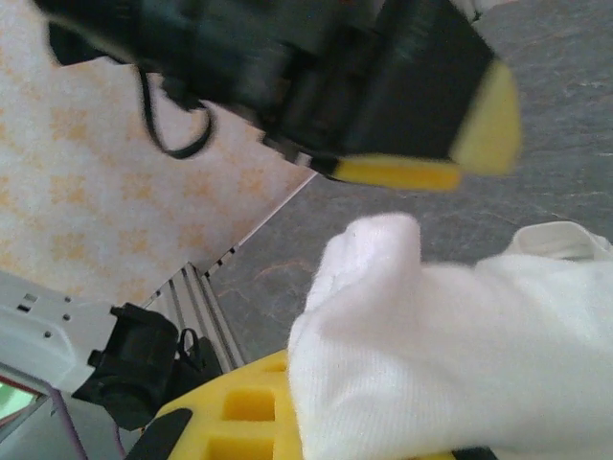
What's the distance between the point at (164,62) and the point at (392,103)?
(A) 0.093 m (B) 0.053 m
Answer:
A
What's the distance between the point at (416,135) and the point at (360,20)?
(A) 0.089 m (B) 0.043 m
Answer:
B
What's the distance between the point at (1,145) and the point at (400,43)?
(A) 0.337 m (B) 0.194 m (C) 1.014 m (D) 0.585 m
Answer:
D
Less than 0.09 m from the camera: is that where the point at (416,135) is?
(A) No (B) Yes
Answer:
A
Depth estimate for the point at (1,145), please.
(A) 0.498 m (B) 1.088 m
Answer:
A
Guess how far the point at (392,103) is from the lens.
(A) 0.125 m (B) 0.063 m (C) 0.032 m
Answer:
A
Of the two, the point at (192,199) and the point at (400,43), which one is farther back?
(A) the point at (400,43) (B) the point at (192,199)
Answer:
B
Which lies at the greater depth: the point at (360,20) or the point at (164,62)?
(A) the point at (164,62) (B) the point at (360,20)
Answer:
A
